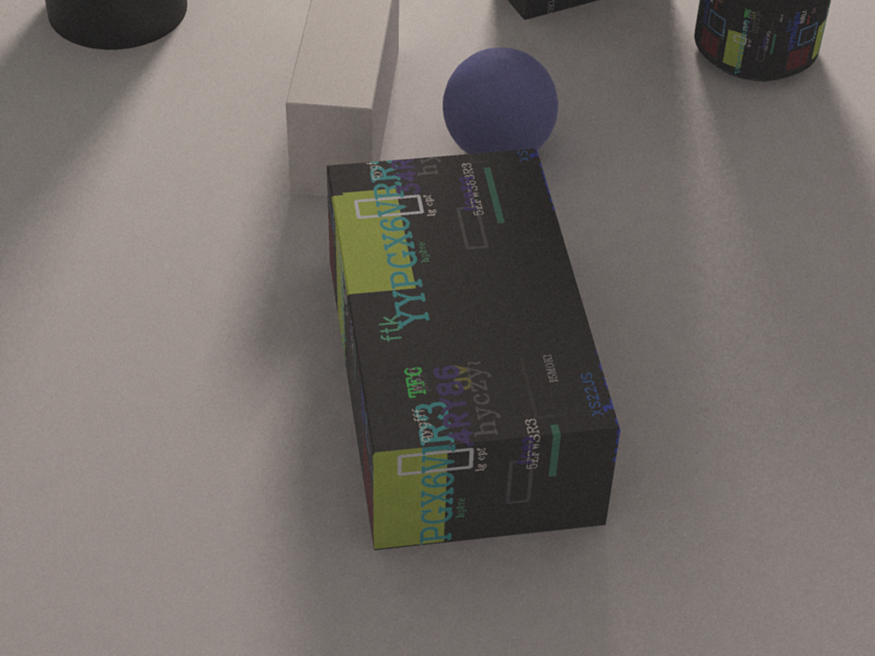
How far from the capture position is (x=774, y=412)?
0.72 meters

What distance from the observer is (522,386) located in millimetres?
646

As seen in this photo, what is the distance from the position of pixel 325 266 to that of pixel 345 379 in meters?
0.07

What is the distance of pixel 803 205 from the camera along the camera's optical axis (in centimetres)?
81.4

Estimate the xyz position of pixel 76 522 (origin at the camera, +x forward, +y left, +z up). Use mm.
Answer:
(671, 145, -79)

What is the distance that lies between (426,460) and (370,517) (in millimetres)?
50

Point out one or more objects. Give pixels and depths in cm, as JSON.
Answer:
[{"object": "block", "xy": [340, 89], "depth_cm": 77.8}]

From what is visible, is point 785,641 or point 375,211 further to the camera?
point 375,211

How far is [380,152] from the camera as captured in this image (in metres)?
0.83

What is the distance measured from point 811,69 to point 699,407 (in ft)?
0.84

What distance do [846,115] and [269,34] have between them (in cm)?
30.9

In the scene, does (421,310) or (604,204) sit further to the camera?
(604,204)

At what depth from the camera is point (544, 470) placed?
643 millimetres

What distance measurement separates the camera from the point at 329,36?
807 mm

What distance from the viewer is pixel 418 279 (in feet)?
2.25

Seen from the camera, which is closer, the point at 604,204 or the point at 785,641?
the point at 785,641

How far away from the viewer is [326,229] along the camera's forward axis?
0.79 metres

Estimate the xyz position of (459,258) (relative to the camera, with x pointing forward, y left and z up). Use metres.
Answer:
(0.695, -0.009, 0.029)
